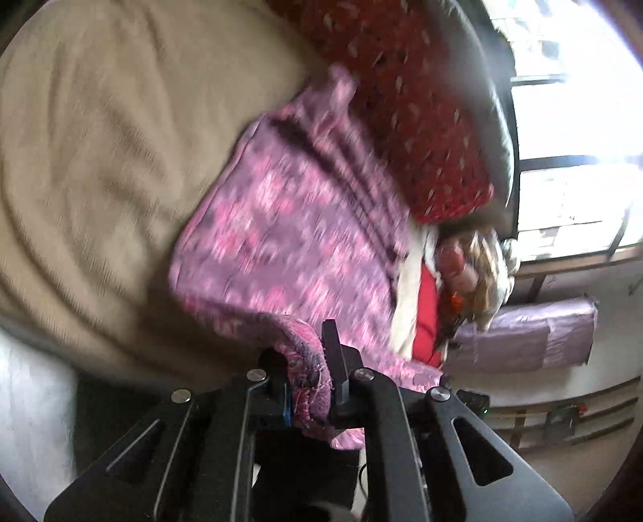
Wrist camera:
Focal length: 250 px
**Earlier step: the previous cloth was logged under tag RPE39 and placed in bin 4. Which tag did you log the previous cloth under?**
The previous cloth was logged under tag RPE39.

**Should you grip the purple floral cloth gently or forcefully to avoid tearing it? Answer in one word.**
Gently

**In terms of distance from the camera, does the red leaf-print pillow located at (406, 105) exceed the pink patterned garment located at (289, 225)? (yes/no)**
yes

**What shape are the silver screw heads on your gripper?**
Small and round

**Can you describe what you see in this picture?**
A black gripper is holding a purple and pink floral cloth over a beige covered surface, with a red patterned cushion, other items and a bright window beyond.

